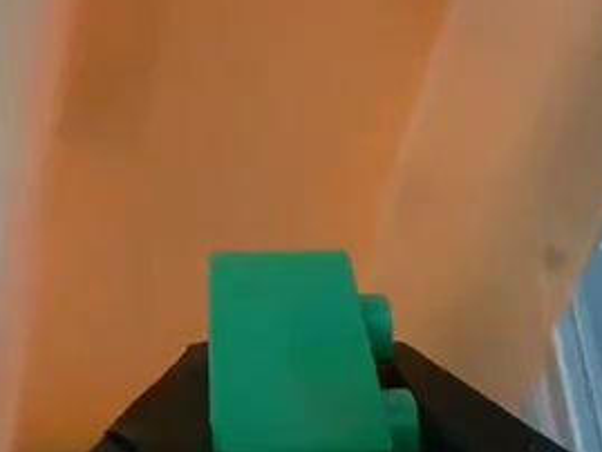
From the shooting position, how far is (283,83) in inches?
7.79

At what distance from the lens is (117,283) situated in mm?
199

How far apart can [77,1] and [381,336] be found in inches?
4.49

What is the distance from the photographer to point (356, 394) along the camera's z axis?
8.4 centimetres

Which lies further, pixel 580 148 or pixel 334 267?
pixel 580 148

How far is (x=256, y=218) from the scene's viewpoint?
0.210 metres

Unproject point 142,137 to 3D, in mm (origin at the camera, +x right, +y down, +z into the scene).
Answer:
(-42, -23, 186)

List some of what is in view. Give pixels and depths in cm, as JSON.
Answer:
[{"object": "green block", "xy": [289, 350], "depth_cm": 8.8}, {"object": "orange tray", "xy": [256, 68], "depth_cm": 19.3}]

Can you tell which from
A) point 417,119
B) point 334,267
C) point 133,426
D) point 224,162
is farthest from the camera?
point 417,119

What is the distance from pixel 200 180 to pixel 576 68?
0.424ft

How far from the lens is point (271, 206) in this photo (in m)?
0.211

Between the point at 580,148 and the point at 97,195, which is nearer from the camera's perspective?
the point at 97,195

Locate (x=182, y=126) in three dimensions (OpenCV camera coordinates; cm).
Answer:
(-3.2, -2.6, 19.0)

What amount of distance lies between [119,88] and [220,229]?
0.165 ft

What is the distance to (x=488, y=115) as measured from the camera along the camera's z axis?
23.4 cm

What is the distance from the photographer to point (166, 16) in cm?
17.7

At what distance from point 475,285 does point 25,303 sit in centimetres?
15.2

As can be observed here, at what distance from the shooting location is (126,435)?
0.072m
